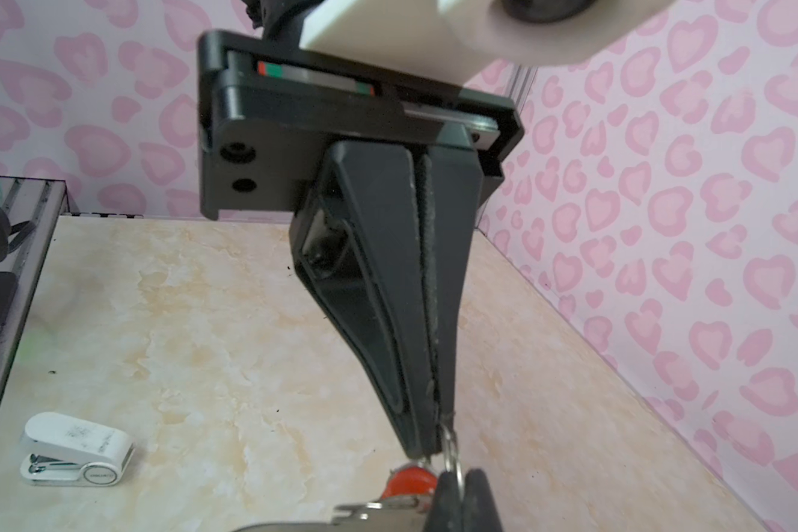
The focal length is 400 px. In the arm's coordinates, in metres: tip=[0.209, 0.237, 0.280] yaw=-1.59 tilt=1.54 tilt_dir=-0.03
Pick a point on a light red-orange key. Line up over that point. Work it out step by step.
Light red-orange key: pixel (410, 478)
Where the gripper would land: below the image
Offset right in the image ≈ -0.008 m
Offset up in the image ≈ 0.013 m
Image right, in the arm's axes = (cos(yaw), sin(yaw)) = (cos(-1.59), sin(-1.59)) = (-0.019, -1.000)
Image up, in the arm's axes = (-sin(yaw), cos(yaw)) = (1.000, -0.019)
Move = offset right × image right + offset up × image up = -0.008 × (-0.019, -1.000) + 0.013 × (1.000, -0.019) = (0.013, 0.008) m
New position = tip + move = (0.209, 0.237) + (0.013, 0.008) = (0.222, 0.245) m
Length of the move = √(0.013² + 0.008²) = 0.015 m
Already lined up (within 0.02 m)? 0.015 < 0.02, so yes
